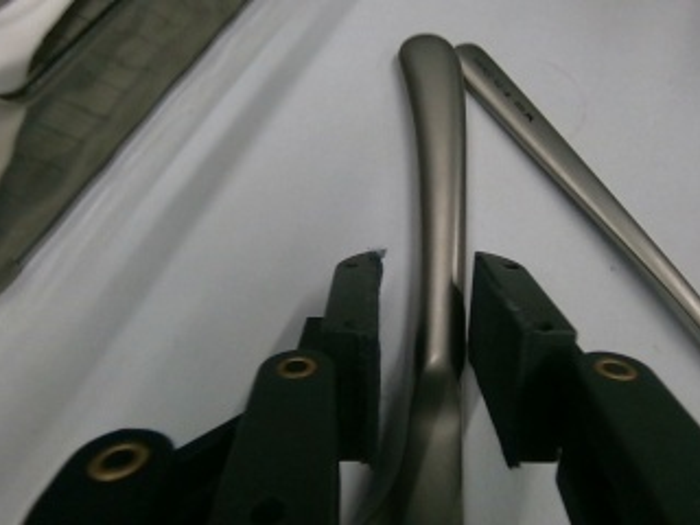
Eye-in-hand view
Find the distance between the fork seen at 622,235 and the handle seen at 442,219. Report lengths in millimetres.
49

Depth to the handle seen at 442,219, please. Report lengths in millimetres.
122

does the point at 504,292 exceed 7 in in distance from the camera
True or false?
False

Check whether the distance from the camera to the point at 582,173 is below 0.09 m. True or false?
False

